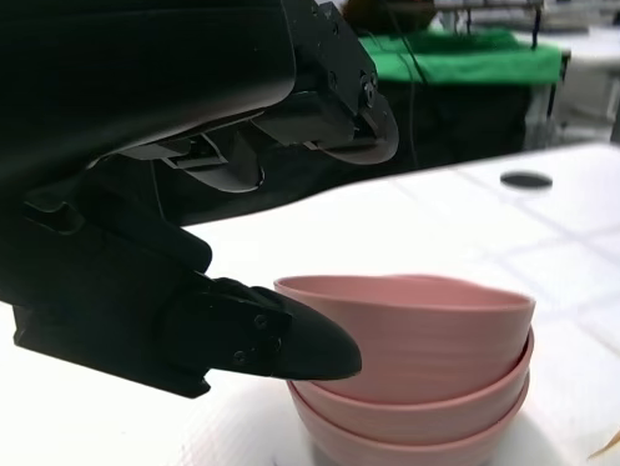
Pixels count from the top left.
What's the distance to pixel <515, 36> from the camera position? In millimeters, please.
Pixel <515, 36> sits about 1062 mm away.
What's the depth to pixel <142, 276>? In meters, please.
Roughly 0.10 m.
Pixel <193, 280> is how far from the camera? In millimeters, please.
It's roughly 109 mm from the lens.
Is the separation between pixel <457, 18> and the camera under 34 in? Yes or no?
No
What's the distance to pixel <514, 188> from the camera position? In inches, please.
Its depth is about 23 in.
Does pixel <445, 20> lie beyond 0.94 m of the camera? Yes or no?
Yes
